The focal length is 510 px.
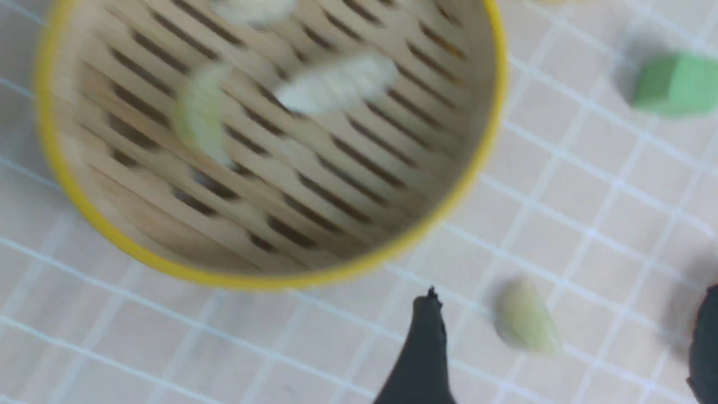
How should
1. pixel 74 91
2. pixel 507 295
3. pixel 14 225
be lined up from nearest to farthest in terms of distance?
pixel 74 91
pixel 14 225
pixel 507 295

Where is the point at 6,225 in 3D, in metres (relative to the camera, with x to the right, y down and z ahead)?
(-0.197, 0.008, 0.277)

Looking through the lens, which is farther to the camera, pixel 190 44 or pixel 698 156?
pixel 698 156

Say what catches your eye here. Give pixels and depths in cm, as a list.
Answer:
- steamer (269, 280): 24.4 cm
- loose green dumpling (524, 316): 32.4 cm

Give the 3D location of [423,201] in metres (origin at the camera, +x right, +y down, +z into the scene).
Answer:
(0.029, -0.006, 0.279)

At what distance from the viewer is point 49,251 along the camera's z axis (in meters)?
0.281

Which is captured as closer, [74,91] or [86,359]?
[74,91]

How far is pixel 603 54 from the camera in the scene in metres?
0.335

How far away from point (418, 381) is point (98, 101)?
23.8cm

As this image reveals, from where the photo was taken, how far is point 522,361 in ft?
1.079

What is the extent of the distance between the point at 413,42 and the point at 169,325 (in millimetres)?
211

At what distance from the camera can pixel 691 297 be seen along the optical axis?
0.347 m

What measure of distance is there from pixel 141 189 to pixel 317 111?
9.9cm

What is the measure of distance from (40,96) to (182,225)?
0.284 feet

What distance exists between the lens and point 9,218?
0.277 m

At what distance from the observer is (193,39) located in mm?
266

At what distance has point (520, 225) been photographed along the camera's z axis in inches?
12.88

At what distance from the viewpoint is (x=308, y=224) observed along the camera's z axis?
0.280 meters
